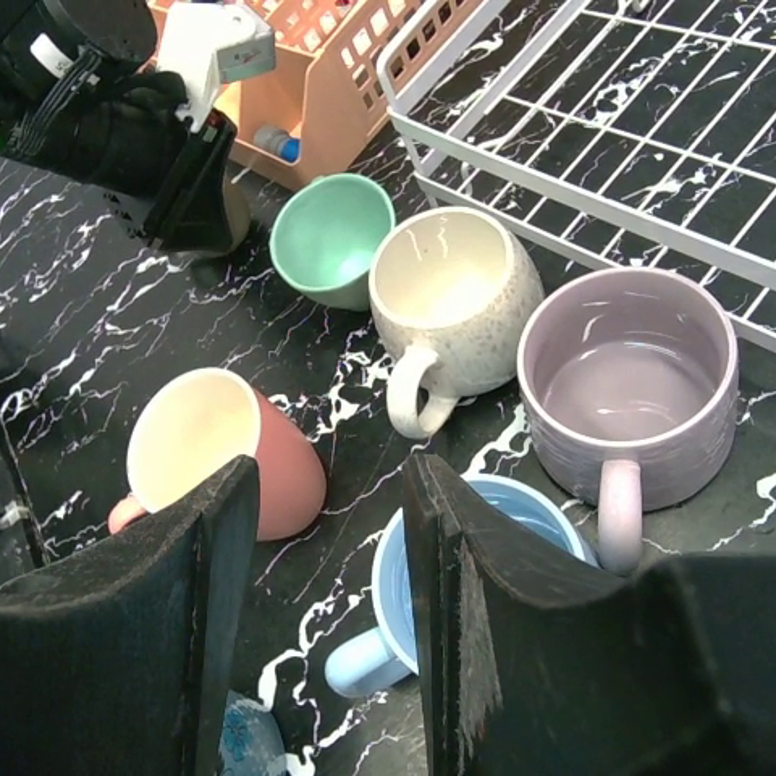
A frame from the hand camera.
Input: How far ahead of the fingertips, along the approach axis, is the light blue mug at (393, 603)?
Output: 2.4 centimetres
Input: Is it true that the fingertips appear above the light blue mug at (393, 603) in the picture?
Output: yes
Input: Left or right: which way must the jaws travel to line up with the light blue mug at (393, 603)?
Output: right
